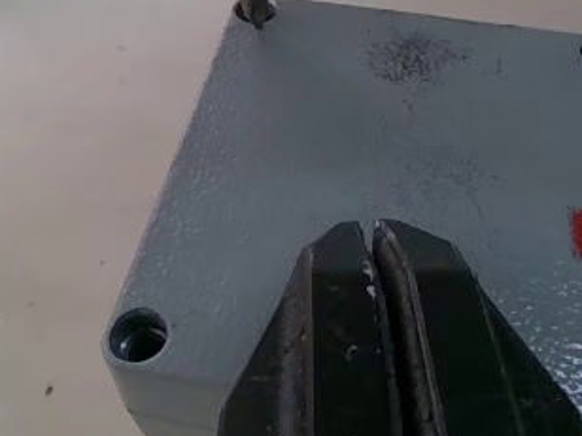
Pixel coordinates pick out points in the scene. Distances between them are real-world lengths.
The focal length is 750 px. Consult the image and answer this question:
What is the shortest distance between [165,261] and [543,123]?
0.064 metres

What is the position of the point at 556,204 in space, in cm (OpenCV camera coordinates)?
(4.0, -0.2, 11.0)

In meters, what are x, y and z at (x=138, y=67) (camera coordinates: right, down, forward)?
(-0.043, -0.043, 0.208)

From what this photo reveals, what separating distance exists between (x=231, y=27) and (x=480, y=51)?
45 mm

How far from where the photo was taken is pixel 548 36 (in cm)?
13.1

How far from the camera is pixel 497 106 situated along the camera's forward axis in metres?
0.122

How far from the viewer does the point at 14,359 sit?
6.20 inches

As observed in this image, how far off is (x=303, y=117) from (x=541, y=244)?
1.65 inches

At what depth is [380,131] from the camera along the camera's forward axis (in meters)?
0.119

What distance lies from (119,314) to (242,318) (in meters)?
0.016

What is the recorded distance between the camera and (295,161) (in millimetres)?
115

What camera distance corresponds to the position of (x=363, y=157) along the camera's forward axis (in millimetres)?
116

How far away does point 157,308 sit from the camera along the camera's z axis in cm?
9.9

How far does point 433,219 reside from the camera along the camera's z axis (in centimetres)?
10.9

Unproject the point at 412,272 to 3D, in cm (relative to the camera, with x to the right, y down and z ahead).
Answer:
(1.4, 0.6, 8.5)

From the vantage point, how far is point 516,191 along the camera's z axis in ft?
0.367

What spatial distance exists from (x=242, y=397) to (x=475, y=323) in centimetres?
2.5
